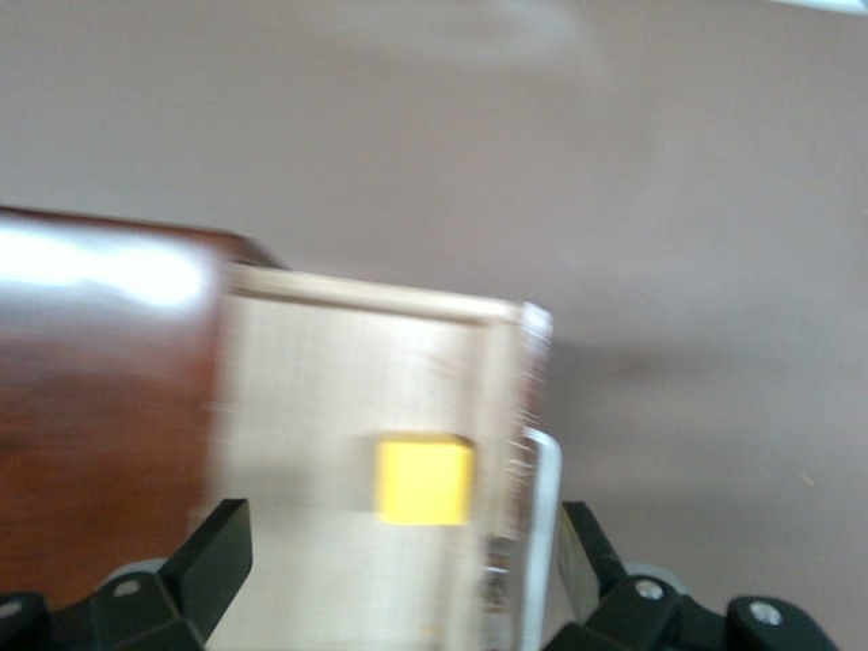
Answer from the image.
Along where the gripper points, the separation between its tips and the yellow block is 16 centimeters.
